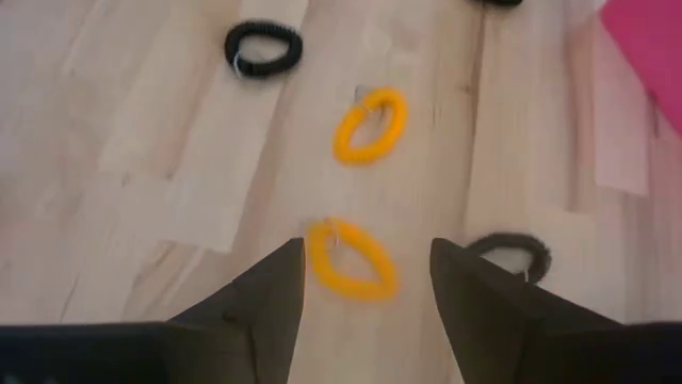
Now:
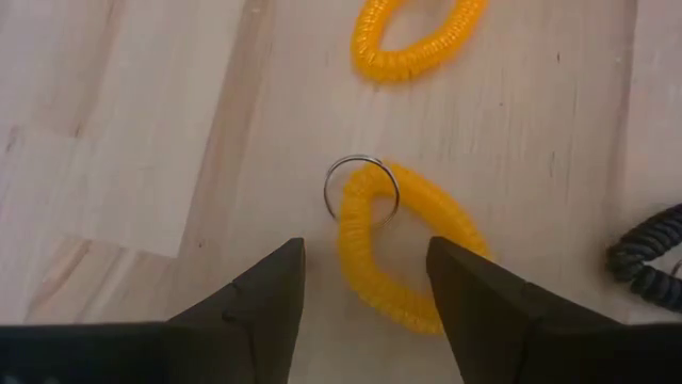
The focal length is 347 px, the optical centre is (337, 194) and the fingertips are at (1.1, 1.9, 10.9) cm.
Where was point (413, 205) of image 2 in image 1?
[348, 241]
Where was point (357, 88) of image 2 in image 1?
[335, 164]
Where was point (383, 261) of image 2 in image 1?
[340, 268]
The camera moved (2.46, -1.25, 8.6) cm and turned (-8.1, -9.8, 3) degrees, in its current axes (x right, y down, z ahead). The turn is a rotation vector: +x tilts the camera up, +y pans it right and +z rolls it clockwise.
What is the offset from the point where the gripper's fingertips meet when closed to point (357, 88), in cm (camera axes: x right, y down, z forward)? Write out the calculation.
In image 1: (335, 164)
Lens distortion: small
Without the rotation = (335, 164) rotated by (8.1, 9.8, -3) degrees = (393, 111)
Disparity in x = 393 - 357 = 36 px
Pixels from centre = 393 - 337 = 56 px
Depth = (focal length * move right - pixels from centre * move ahead) / disparity = (347 * 2.46 - 56 * 8.6) / 36 = (853.62 - 481.6) / 36 = 372.02 / 36 = 10.3 cm
Right of the camera = (x - centre x) * depth / focal length = (357 - 337) * 10.3 / 347 = 0.6 cm
Down from the camera = (y - centre y) * depth / focal length = (88 - 194) * 10.3 / 347 = -3.1 cm
Offset = (right, down, depth) - fingertips = (0.6, -3.1, 10.3) - (1.1, 1.9, 10.9) = (-0.5, -5.0, -0.6) cm
Would the fingertips close on that exact spot? no
